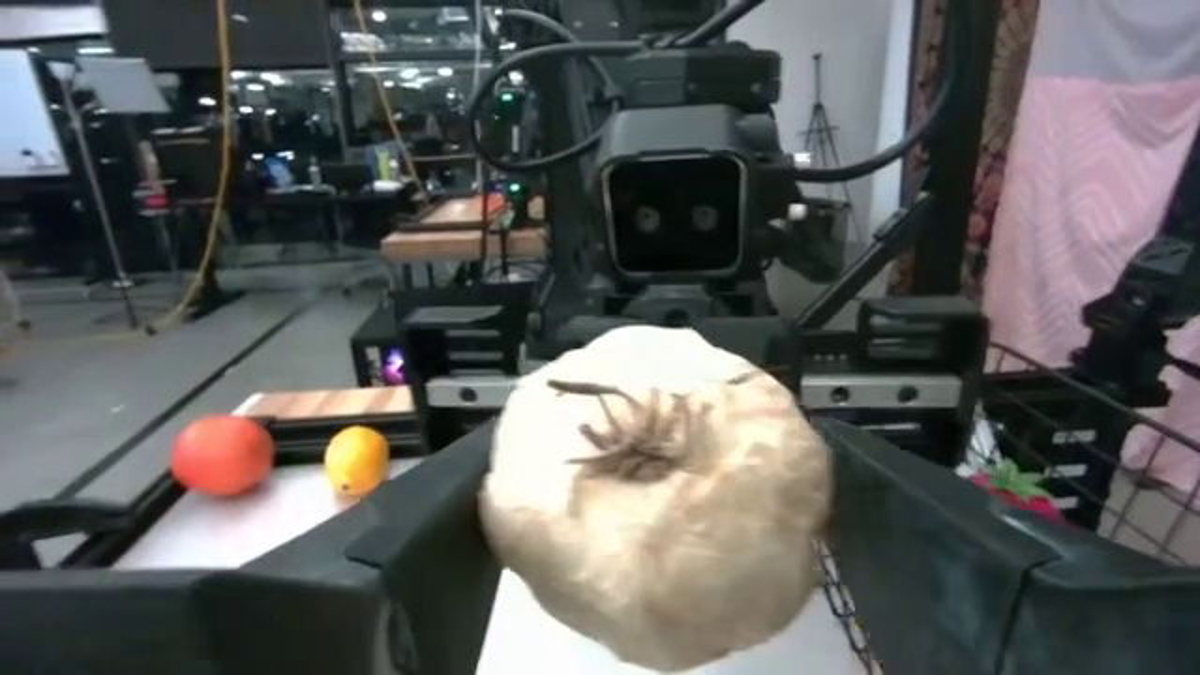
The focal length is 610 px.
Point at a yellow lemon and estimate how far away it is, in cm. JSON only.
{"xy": [357, 450], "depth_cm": 52.6}
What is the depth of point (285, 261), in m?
4.490
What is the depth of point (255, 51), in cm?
423.1
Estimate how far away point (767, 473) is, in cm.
7.9
